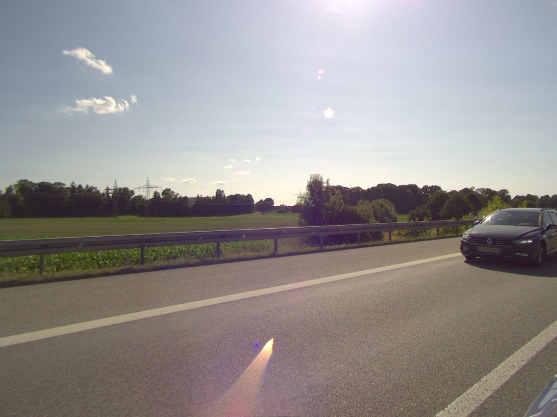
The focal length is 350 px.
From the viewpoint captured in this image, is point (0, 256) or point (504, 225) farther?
point (504, 225)

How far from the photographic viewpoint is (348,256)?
9.61 metres

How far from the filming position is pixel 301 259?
361 inches

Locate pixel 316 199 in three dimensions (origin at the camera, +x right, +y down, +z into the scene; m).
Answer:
(4.79, -1.09, 41.80)

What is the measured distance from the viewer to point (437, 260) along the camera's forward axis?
9061 mm

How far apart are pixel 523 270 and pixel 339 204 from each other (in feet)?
109

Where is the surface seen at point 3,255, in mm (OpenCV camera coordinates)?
(-5103, 851, 6619)

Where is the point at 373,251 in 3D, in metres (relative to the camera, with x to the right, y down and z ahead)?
(2.97, 1.28, 10.63)

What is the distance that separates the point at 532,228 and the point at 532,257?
758 millimetres

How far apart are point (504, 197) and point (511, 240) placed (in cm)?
2647

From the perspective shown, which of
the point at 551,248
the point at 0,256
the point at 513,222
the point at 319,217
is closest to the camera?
the point at 0,256

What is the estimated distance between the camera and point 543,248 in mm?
8437

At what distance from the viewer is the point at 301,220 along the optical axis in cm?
4325

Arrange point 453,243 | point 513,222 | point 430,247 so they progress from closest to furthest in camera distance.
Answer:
point 513,222
point 430,247
point 453,243

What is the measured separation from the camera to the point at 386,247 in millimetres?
11490

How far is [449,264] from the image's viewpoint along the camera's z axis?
8399 millimetres

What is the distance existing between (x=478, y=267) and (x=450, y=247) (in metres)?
3.70

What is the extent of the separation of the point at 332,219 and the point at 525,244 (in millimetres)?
35071

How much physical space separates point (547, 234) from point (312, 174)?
112 ft

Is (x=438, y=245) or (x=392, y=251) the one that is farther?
(x=438, y=245)

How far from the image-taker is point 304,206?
43285 mm

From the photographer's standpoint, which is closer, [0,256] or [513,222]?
[0,256]

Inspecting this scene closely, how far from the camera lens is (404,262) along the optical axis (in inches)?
351
